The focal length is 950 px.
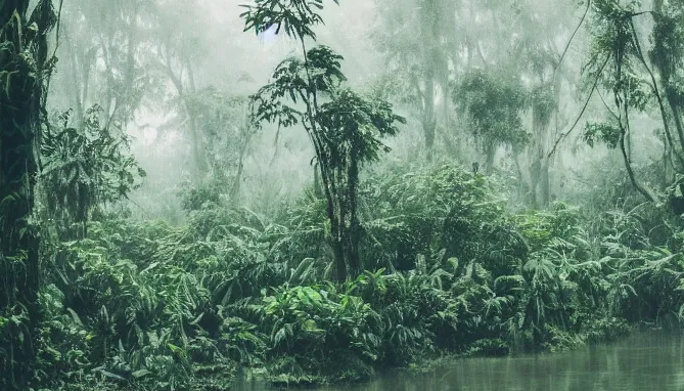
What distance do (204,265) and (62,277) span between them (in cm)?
376

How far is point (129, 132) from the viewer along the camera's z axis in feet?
145

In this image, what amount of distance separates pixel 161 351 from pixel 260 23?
16.3 ft

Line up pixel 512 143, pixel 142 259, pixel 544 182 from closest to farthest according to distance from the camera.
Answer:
1. pixel 142 259
2. pixel 512 143
3. pixel 544 182

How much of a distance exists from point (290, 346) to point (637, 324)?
8230 mm

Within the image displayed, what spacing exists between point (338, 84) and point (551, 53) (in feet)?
68.4

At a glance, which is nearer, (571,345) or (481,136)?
(571,345)

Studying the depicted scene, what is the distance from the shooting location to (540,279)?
15.7m

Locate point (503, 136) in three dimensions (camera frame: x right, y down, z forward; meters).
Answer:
(4.43, -1.61, 25.82)

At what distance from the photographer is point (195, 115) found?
3582 centimetres

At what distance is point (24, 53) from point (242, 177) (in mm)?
27138

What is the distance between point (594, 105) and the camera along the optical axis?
39307 mm

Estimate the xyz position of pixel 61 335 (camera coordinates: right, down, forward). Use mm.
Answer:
(-3296, 1643, 11252)

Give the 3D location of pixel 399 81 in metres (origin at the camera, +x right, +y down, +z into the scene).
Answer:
(2.07, -4.13, 34.20)

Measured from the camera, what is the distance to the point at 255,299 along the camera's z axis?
14840 mm

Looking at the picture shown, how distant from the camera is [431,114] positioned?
109 ft

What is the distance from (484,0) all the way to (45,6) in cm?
2561

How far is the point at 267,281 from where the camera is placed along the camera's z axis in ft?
50.1

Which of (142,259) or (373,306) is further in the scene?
(142,259)

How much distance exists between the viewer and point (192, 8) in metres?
40.9

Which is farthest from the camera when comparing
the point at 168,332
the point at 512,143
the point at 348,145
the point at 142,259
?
the point at 512,143

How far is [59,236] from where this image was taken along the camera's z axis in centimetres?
1430
